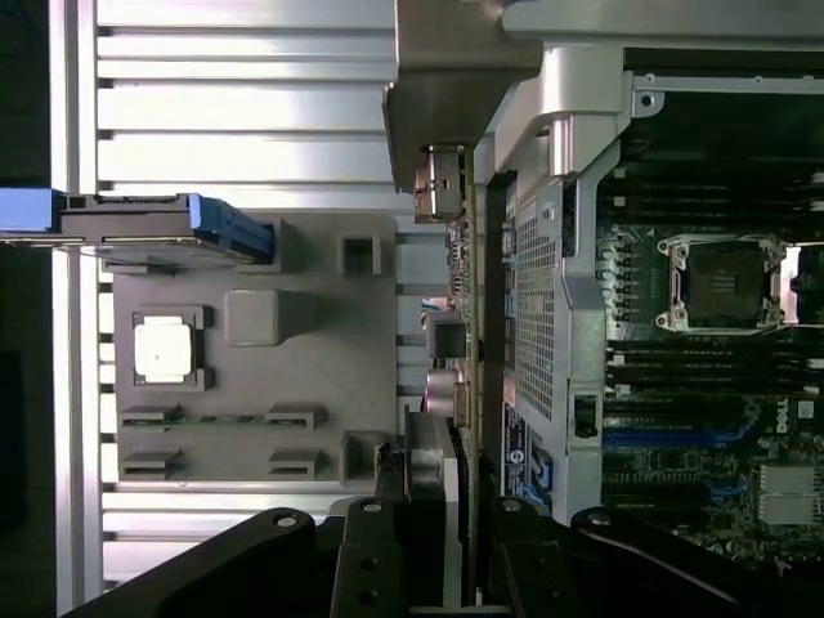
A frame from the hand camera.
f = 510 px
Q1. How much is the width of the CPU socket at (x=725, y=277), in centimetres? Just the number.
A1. 8.2

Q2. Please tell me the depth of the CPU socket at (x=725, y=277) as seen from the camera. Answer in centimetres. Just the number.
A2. 37.7

